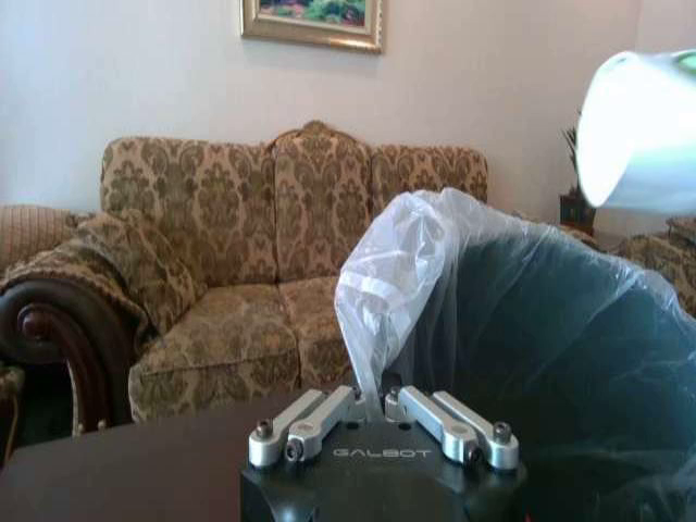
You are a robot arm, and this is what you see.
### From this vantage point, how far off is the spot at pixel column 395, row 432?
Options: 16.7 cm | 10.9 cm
16.7 cm

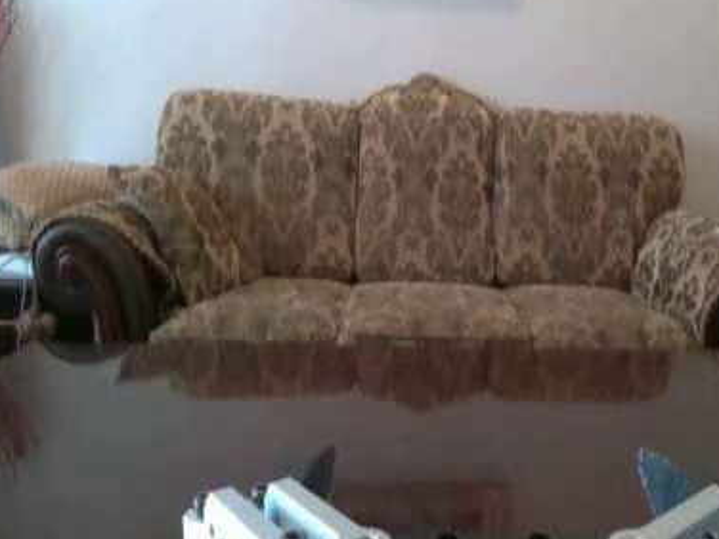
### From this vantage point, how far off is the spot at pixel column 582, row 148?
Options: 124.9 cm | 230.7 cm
230.7 cm

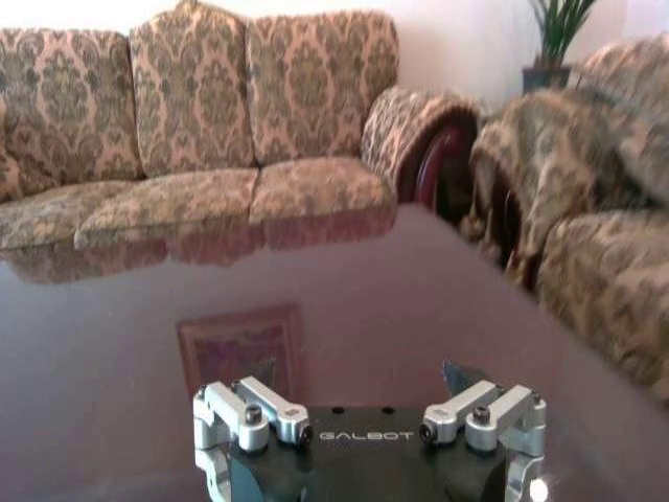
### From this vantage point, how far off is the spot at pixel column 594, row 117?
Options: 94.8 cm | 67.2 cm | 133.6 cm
94.8 cm

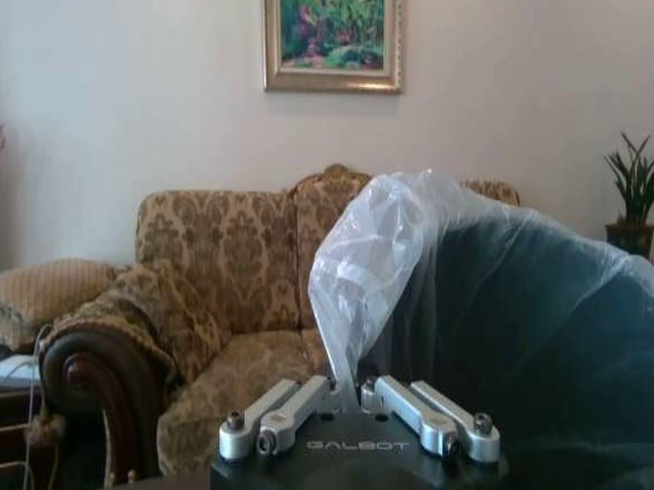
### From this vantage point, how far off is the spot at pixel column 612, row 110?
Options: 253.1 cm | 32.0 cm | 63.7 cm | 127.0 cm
253.1 cm

